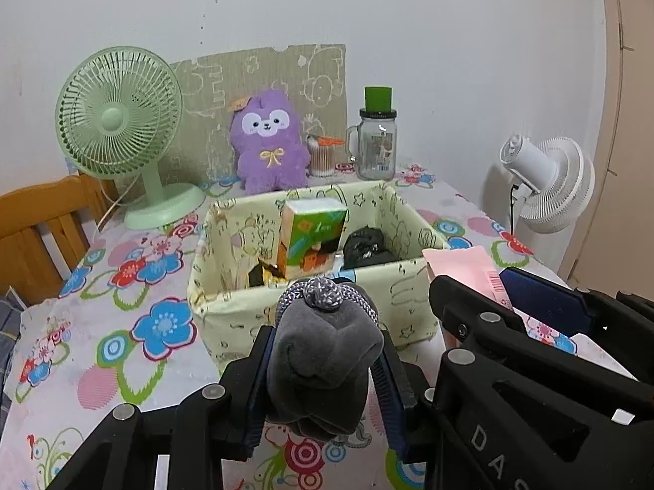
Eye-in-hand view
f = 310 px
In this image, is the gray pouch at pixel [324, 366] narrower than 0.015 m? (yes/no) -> No
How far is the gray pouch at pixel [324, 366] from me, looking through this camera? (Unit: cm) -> 7.9 cm
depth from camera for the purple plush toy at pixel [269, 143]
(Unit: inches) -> 20.6 in
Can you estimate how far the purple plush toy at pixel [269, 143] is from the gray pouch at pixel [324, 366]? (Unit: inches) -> 20.2 in
